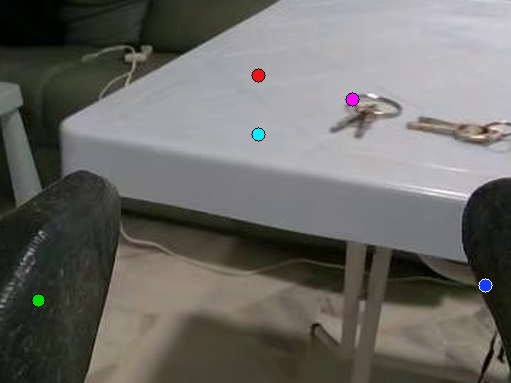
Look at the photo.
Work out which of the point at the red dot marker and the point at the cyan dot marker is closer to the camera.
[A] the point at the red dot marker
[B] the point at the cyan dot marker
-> B
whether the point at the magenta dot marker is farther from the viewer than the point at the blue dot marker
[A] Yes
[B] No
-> A
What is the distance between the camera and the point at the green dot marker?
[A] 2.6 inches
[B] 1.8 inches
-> A
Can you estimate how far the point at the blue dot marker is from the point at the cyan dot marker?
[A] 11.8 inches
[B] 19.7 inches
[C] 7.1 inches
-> A
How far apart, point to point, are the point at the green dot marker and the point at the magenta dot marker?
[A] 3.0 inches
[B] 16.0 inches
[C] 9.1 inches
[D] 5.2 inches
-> B
